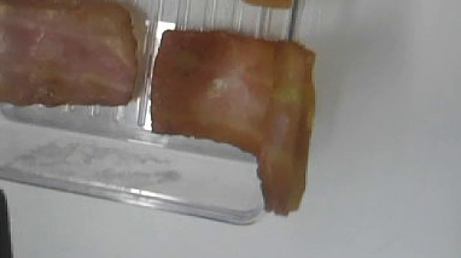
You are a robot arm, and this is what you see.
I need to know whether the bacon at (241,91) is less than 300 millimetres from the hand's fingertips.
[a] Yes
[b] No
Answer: a
